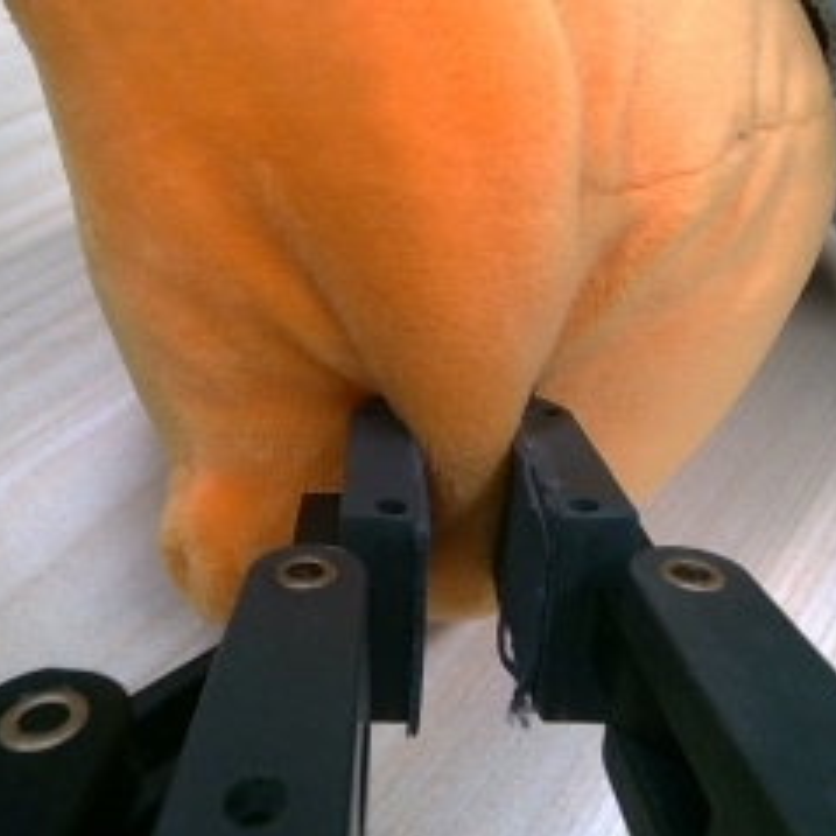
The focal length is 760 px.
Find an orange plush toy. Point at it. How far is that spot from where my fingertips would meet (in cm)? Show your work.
Where the fingertips would meet: at (453, 470), depth ≈ 11.4 cm
Orange plush toy: at (456, 204), depth ≈ 8.8 cm
Forward = object depth - fingertip depth = 8.8 - 11.4 = -2.6 cm
Right of the fingertips ≈ -0.2 cm
Down from the fingertips ≈ -3.2 cm
Straight-line distance = √(forward² + right² + down²) = √((-2.6)² + (-0.2)² + (-3.2)²) = 4.1 cm
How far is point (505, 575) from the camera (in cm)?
9.2
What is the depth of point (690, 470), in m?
0.17
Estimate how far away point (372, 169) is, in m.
0.09
